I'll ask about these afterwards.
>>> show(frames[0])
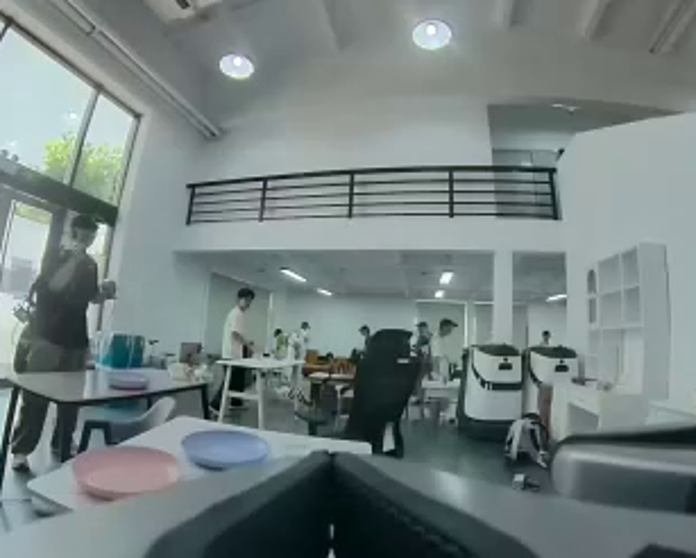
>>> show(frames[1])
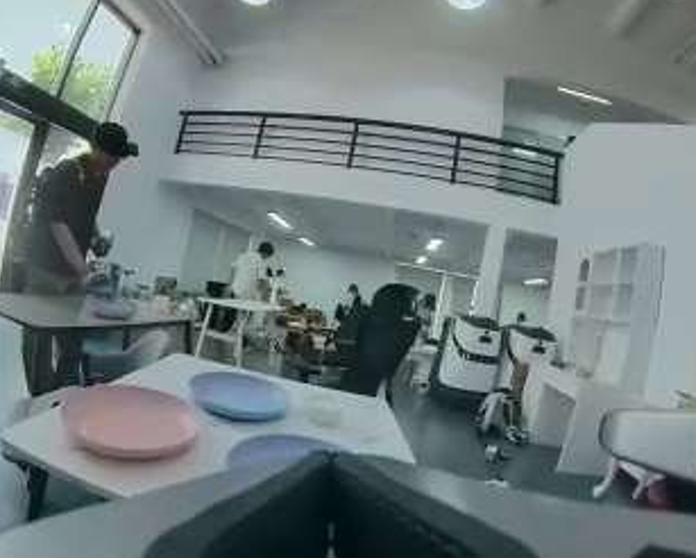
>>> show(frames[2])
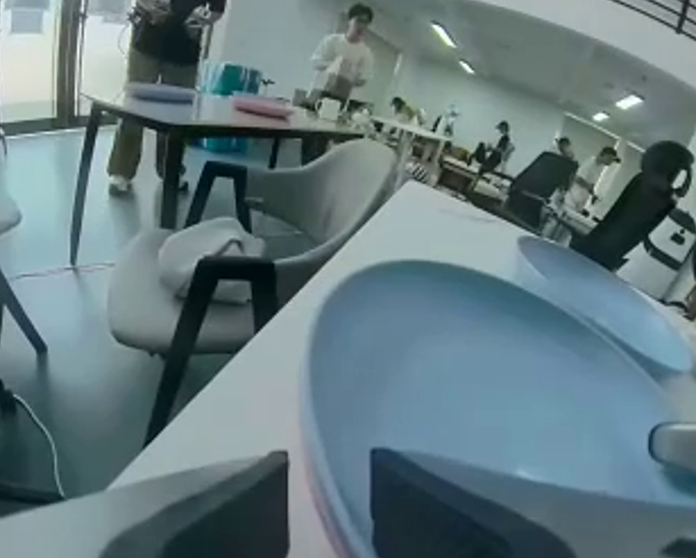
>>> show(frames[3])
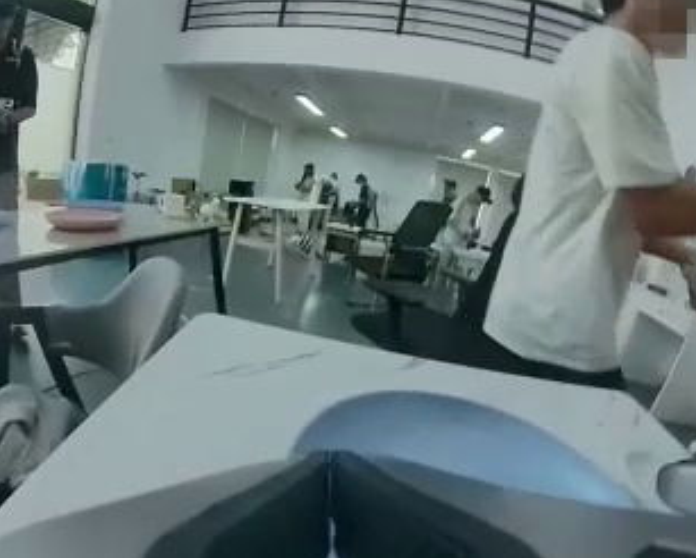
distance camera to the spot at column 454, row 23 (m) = 3.38
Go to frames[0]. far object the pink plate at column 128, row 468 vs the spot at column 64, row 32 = spot at column 64, row 32
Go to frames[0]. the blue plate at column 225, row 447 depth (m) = 0.89
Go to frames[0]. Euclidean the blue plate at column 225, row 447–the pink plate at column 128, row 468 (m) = 0.30
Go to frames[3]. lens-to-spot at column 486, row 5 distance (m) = 3.24
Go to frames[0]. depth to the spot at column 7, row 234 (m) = 2.92
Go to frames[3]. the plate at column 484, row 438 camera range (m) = 0.28
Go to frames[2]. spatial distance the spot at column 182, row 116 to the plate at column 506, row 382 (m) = 0.92
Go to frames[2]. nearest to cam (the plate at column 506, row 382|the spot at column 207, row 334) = plate at column 506, row 382
